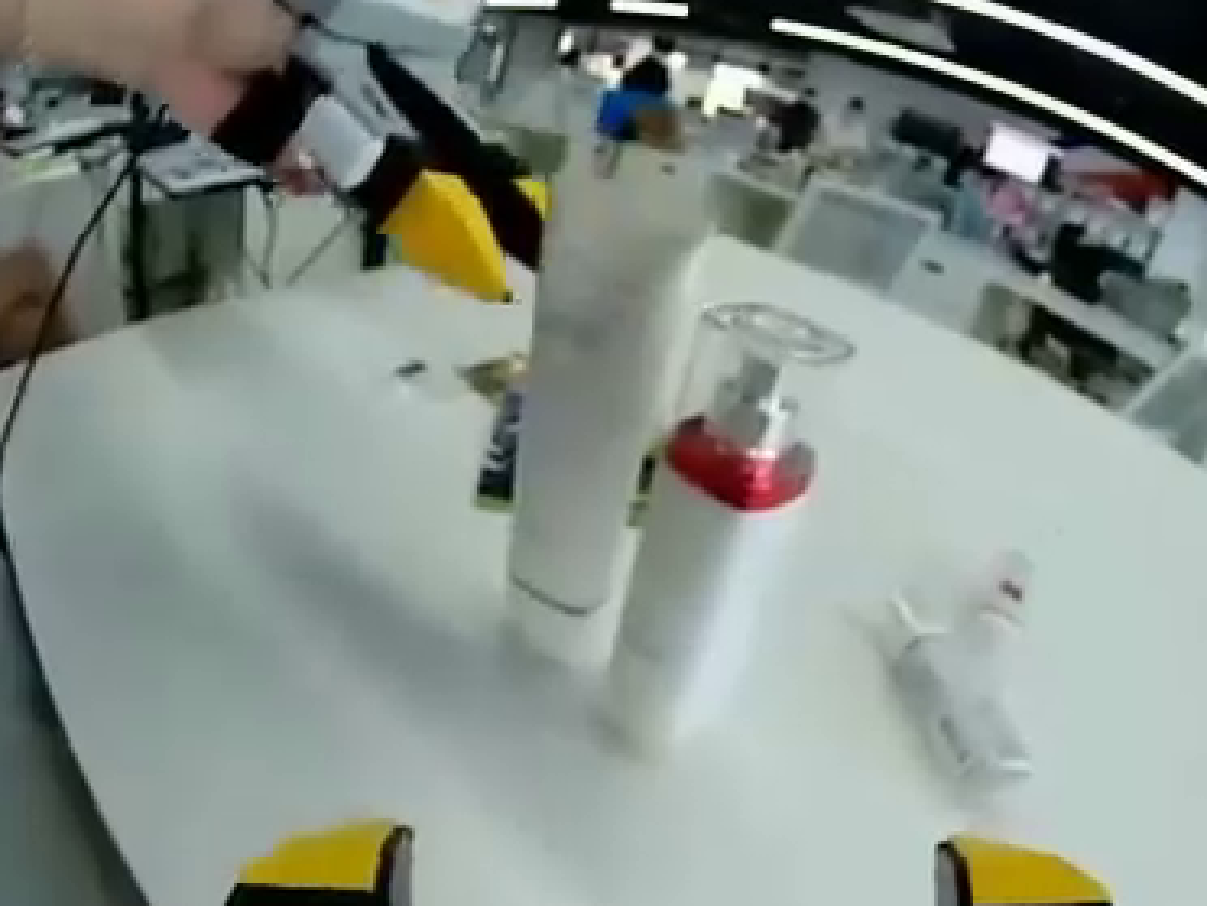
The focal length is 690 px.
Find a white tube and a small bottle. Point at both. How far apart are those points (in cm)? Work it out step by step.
White tube: pixel (624, 215), depth ≈ 19.2 cm
Small bottle: pixel (734, 485), depth ≈ 19.0 cm
Offset across the image ≈ 8.8 cm
Depth offset = 19.2 - 19.0 = 0.2 cm
Straight-line distance = √(offset across the image² + depth offset²) = √(8.8² + 0.2²) = 8.8 cm
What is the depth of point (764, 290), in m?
0.912
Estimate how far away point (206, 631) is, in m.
0.243
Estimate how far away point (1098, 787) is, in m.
0.284
